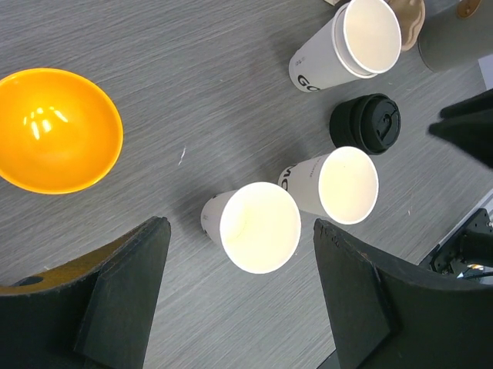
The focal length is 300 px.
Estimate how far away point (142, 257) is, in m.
0.110
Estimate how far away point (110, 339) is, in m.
0.084
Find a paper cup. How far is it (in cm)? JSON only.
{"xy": [334, 184], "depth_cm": 38.0}
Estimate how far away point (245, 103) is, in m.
0.408
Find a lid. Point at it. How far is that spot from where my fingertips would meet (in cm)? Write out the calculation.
Where the fingertips would meet: pixel (240, 223), depth: about 14.9 cm
Lid: pixel (380, 119), depth: about 42.8 cm
Ahead = object depth - fingertip depth = 42.8 - 14.9 = 27.9 cm
Right of the fingertips: about 19.3 cm
Down from the fingertips: about -11.3 cm
Straight-line distance = sqrt(ahead^2 + right^2 + down^2) = sqrt(27.9^2 + 19.3^2 + (-11.3)^2) = 35.8 cm
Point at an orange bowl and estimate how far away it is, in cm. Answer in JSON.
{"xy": [62, 130], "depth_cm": 30.2}
